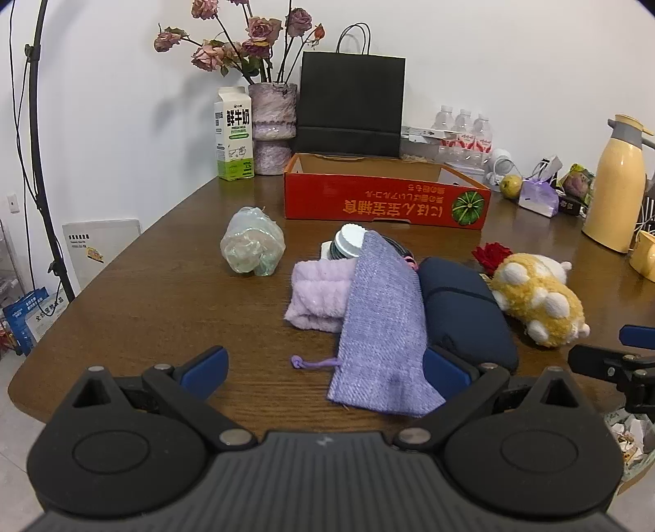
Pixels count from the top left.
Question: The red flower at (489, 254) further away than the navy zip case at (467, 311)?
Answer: Yes

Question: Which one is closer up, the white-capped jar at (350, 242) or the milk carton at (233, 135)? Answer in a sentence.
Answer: For the white-capped jar at (350, 242) versus the milk carton at (233, 135), closer to the camera is the white-capped jar.

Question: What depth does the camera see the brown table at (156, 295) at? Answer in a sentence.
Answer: Relative to the camera, the brown table at (156, 295) sits at a depth of 26.9 cm.

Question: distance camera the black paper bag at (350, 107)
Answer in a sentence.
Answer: The estimated depth of the black paper bag at (350, 107) from the camera is 66.6 cm.

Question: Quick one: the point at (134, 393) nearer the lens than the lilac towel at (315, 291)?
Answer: Yes

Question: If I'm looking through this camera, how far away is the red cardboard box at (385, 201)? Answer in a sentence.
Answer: Relative to the camera, the red cardboard box at (385, 201) sits at a depth of 43.9 cm.

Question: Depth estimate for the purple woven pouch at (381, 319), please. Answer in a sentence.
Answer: In this image, the depth of the purple woven pouch at (381, 319) is roughly 20.9 cm.

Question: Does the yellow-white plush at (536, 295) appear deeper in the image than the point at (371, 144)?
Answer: No

